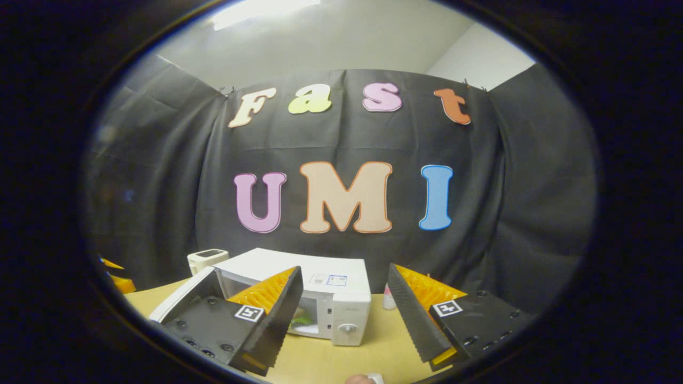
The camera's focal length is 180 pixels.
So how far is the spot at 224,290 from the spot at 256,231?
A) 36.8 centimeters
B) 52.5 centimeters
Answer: A
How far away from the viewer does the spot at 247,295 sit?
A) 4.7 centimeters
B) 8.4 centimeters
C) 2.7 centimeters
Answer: B
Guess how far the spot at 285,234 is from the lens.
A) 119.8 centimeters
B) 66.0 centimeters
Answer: B
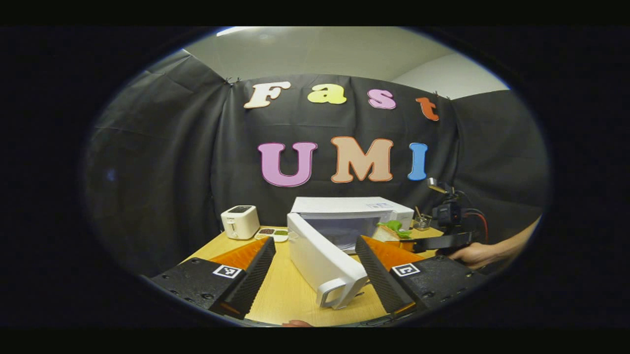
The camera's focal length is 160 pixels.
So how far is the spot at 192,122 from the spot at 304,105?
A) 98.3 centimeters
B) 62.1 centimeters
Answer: B
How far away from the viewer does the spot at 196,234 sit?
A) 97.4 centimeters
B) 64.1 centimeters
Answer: B
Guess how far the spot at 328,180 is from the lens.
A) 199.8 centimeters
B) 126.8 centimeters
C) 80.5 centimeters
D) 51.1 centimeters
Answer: C
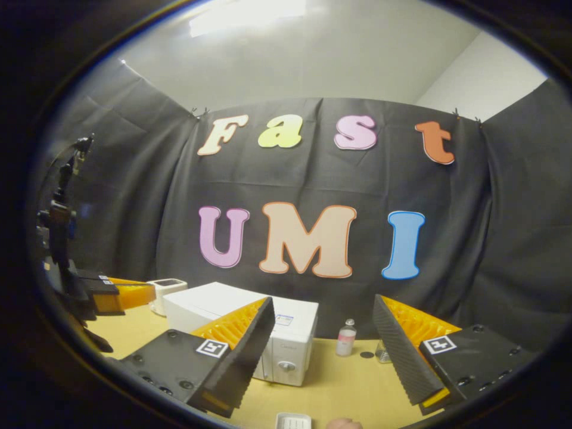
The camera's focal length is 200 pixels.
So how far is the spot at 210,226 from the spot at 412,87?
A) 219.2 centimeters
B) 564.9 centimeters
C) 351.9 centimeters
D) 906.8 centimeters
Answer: A
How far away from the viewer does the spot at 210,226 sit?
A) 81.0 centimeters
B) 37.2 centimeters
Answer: A
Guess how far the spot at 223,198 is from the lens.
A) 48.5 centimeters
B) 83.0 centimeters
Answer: B
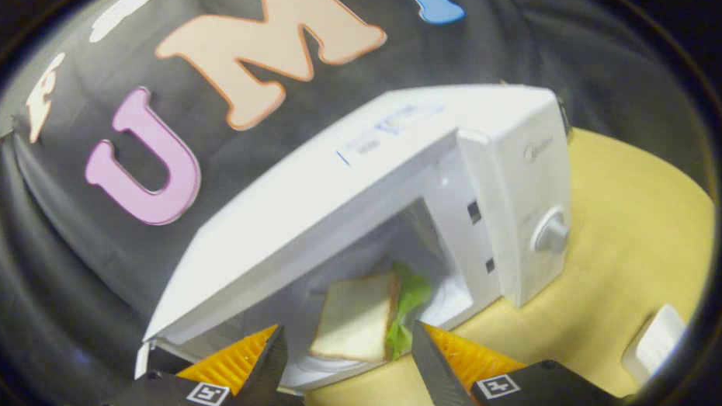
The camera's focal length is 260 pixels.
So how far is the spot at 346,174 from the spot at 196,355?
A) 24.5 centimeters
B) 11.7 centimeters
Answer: A
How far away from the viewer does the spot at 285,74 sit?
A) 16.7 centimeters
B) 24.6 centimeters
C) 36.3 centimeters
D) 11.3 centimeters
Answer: C
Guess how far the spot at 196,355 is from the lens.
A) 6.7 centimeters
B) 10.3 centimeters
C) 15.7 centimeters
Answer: C
